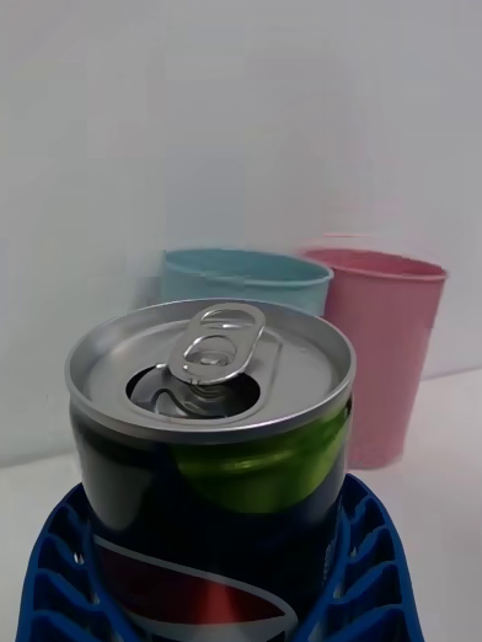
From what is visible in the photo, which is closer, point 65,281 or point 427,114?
point 65,281

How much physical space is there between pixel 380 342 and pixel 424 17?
401mm

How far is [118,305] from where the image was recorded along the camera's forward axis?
1.619 ft

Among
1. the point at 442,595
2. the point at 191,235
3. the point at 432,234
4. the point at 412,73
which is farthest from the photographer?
the point at 432,234

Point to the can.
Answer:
[209, 465]

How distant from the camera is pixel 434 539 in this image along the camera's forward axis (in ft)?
1.475

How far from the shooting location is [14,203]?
417 mm

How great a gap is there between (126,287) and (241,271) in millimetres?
125

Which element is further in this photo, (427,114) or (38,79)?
(427,114)

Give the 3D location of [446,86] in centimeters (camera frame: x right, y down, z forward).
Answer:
(26.7, -30.4, 63.0)

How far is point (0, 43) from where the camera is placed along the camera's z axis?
377mm

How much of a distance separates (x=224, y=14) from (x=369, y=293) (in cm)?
30.4

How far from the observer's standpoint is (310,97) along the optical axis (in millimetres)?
534

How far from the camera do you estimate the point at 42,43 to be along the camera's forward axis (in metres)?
0.392

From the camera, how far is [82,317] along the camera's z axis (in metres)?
0.479

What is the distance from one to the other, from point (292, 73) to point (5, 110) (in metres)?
0.292

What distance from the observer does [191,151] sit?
0.484 m

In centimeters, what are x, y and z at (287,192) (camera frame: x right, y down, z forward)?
(5.3, -14.7, 55.5)
